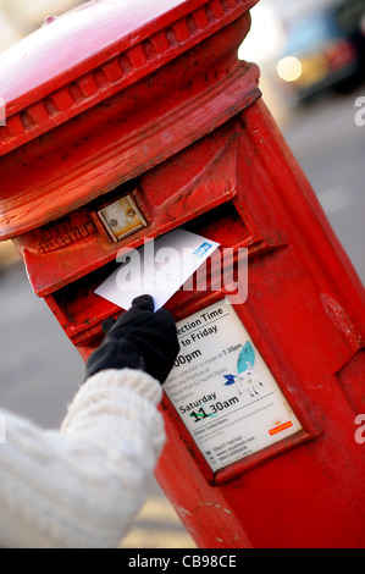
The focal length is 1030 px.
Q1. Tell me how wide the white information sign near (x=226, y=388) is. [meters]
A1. about 0.121 meters

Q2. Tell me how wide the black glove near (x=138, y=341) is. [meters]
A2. about 0.106 meters

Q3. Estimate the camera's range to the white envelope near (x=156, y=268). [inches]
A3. about 47.6 inches

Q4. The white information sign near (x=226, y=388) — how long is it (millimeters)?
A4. about 181 millimeters

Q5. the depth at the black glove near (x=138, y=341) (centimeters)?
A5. about 113.3 centimeters

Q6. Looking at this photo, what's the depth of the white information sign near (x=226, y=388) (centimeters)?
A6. about 123.8 centimeters

